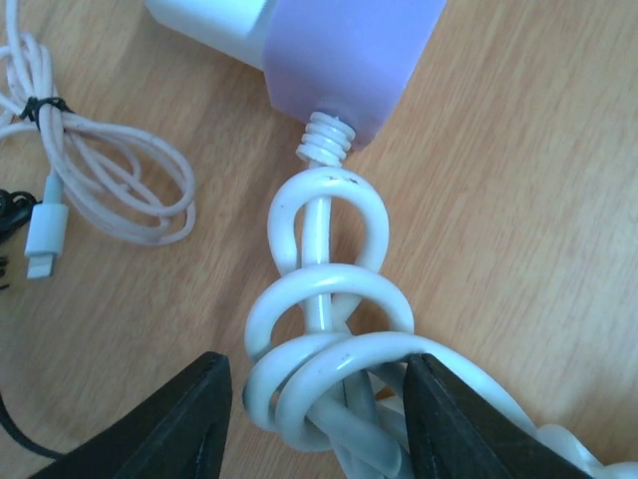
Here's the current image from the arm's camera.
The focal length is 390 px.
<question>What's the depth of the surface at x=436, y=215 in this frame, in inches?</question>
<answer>Depth: 4.7 inches.</answer>
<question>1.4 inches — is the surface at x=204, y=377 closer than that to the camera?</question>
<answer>no</answer>
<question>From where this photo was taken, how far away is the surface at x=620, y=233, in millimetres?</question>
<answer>It's roughly 111 millimetres from the lens.</answer>
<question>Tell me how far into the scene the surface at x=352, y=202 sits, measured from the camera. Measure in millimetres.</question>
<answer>About 98 millimetres from the camera.</answer>
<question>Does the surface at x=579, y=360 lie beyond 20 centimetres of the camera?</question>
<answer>no</answer>
